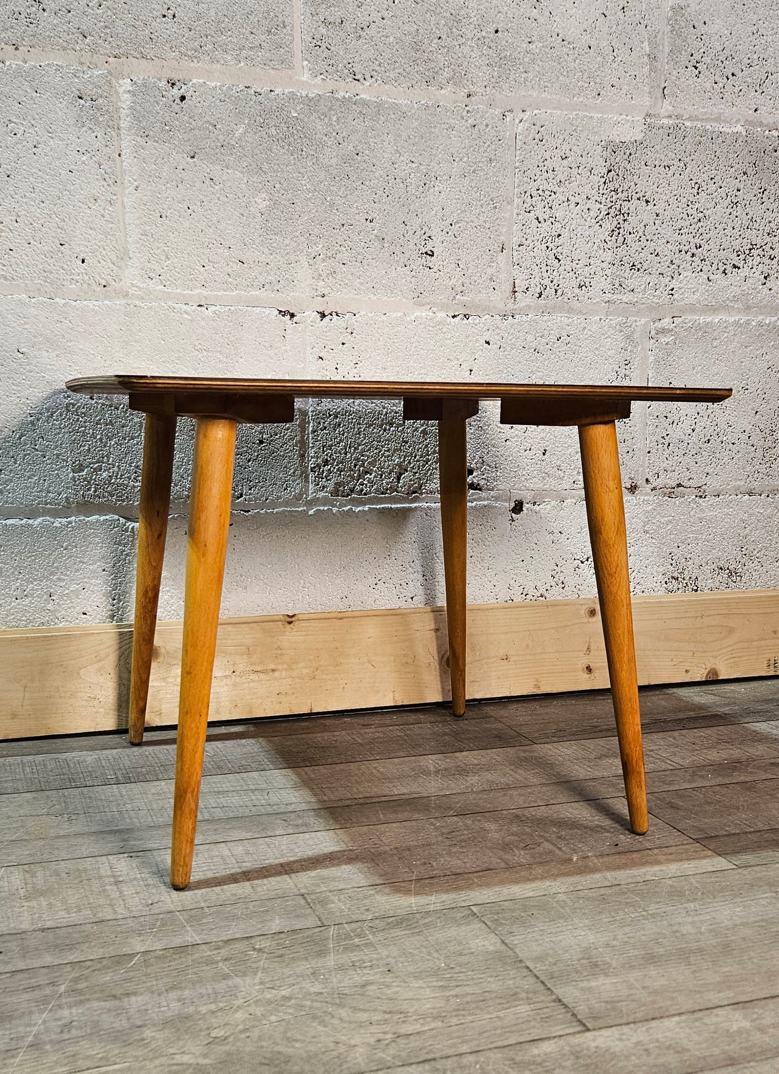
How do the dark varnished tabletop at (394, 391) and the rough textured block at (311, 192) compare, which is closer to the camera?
the dark varnished tabletop
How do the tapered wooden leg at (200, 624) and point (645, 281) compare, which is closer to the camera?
the tapered wooden leg at (200, 624)
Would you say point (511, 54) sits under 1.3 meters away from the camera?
No.
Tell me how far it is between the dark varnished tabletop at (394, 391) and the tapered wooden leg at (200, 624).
They're about 25.6 centimeters apart.
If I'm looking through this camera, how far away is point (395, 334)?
The depth is 178.7 centimeters.
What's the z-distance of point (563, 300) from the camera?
186.2 centimeters from the camera.
